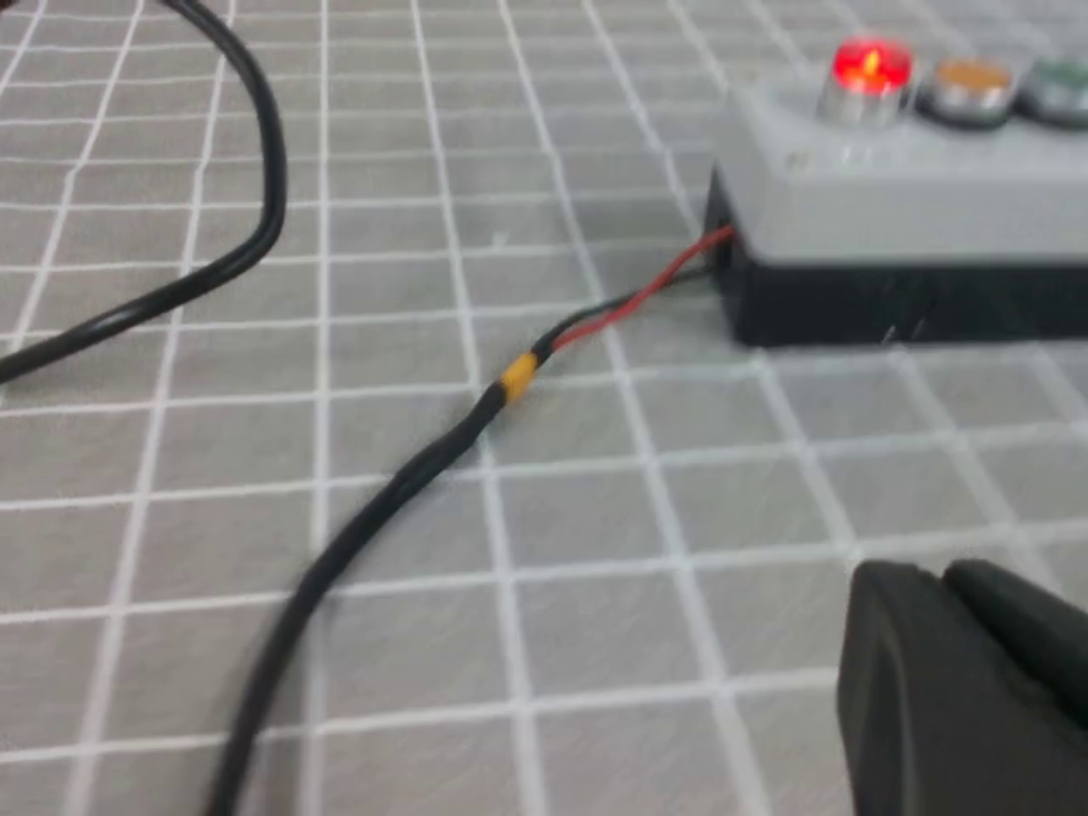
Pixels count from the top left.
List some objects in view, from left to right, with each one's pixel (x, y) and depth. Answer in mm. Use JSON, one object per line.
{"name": "black cable", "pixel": [250, 250], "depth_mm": 308}
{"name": "black cable", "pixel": [274, 658], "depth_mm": 245}

